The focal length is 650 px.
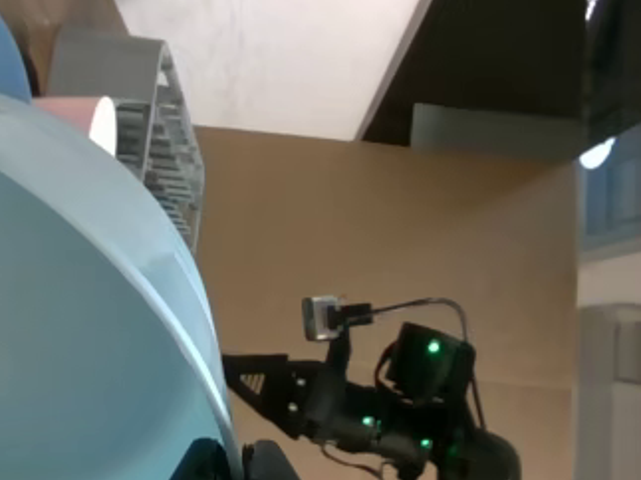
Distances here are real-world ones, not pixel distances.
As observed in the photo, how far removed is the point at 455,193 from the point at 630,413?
8.048 feet

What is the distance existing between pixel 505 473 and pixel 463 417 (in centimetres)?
5.6

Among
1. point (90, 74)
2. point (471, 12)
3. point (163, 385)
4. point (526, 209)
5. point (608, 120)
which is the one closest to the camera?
point (163, 385)

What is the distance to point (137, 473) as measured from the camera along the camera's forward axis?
13.9 centimetres

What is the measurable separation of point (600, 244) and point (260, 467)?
2.623 m

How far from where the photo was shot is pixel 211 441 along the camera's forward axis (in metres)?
0.089

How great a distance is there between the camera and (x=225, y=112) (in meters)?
1.125

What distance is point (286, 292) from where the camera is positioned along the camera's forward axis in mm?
1151

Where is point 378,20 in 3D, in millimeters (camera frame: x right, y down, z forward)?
(67, -267, 802)

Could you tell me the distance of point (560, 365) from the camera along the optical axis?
118.8 cm

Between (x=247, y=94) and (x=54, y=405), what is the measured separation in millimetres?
941

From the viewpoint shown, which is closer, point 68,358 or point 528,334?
point 68,358

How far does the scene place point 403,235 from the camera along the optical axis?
118.9 cm

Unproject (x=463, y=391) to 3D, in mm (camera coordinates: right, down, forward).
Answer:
(127, 139, 612)

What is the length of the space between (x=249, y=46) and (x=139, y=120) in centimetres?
34.6

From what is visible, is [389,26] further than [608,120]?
No

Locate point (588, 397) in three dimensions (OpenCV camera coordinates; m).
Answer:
(1.278, 0.765, 3.322)

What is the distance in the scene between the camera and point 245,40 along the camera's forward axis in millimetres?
858

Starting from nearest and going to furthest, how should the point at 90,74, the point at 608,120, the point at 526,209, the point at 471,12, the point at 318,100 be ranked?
the point at 90,74, the point at 471,12, the point at 318,100, the point at 608,120, the point at 526,209

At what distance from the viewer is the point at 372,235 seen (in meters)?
1.183

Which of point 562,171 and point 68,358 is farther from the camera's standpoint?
point 562,171

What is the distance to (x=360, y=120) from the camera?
3.673 feet

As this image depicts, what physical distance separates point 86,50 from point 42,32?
0.141 feet
